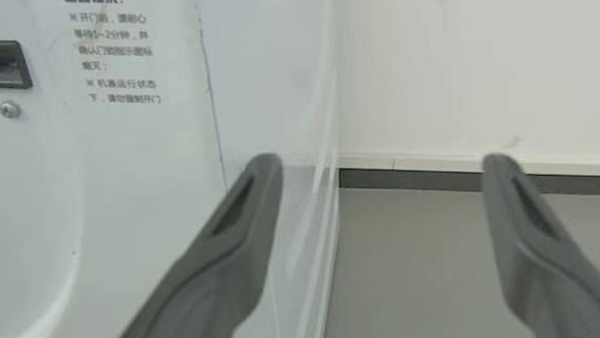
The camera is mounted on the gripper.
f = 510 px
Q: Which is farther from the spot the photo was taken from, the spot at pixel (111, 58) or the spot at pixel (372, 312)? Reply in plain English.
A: Depth comparison of the spot at pixel (111, 58) and the spot at pixel (372, 312): the farther is the spot at pixel (372, 312).
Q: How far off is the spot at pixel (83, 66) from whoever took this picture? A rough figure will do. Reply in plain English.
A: From where the picture was taken, the spot at pixel (83, 66) is about 22 cm away.
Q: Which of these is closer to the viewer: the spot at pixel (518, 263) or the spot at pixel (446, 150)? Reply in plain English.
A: Comparing the spot at pixel (518, 263) with the spot at pixel (446, 150), the nearer to the camera is the spot at pixel (518, 263).
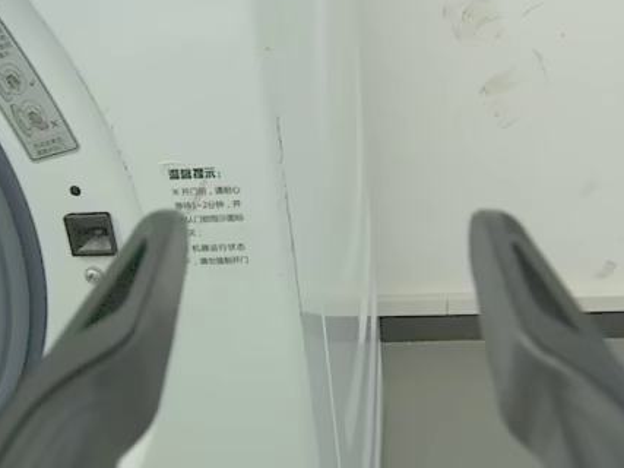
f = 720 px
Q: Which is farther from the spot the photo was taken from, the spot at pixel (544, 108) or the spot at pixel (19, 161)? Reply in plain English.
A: Depth comparison of the spot at pixel (544, 108) and the spot at pixel (19, 161): the farther is the spot at pixel (544, 108).
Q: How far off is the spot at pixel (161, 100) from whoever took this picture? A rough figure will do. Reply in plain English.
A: From where the picture was taken, the spot at pixel (161, 100) is about 29 cm away.
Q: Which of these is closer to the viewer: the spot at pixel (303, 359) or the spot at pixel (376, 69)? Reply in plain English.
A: Comparing the spot at pixel (303, 359) with the spot at pixel (376, 69), the nearer to the camera is the spot at pixel (303, 359).
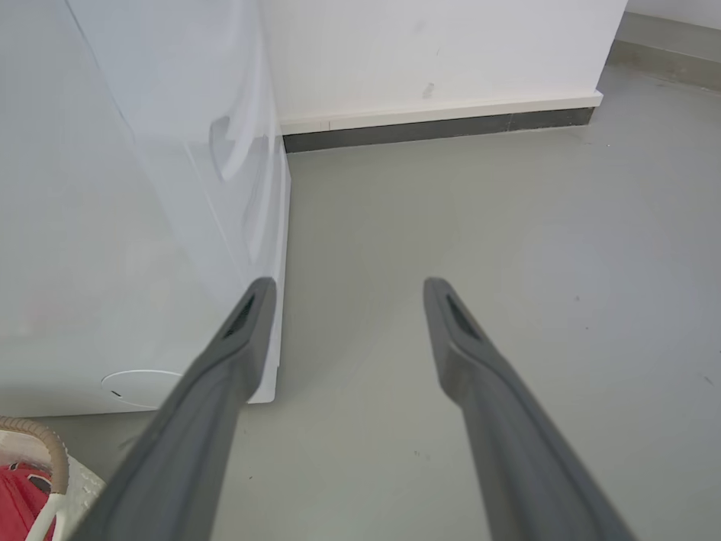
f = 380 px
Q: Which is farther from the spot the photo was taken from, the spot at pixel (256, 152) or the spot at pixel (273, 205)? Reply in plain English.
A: Depth comparison of the spot at pixel (256, 152) and the spot at pixel (273, 205): the farther is the spot at pixel (273, 205).
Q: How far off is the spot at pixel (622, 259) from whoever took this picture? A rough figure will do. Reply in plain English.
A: From where the picture was taken, the spot at pixel (622, 259) is about 61 cm away.
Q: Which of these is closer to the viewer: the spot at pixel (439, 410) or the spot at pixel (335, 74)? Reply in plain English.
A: Comparing the spot at pixel (439, 410) with the spot at pixel (335, 74), the nearer to the camera is the spot at pixel (439, 410).
